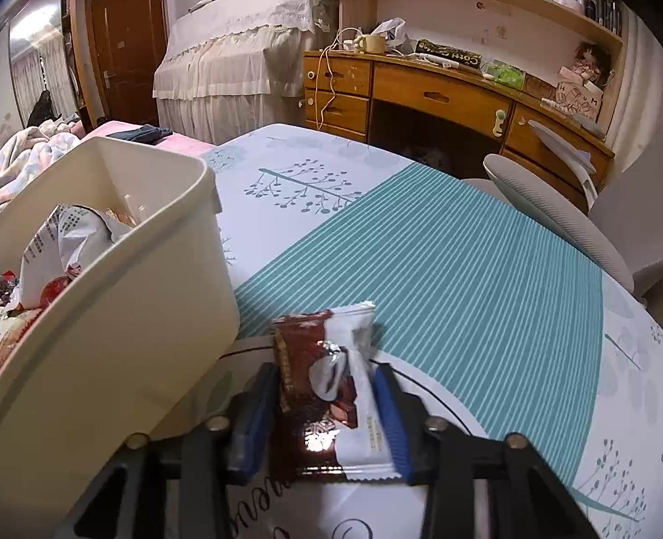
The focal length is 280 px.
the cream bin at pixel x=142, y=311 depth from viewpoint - 0.075 m
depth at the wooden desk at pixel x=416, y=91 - 0.764 m
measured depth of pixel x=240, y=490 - 0.086 m
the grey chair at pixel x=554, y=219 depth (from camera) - 0.207 m
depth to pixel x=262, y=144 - 0.302 m
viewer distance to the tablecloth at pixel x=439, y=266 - 0.173 m
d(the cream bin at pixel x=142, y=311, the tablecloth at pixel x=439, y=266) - 0.165 m
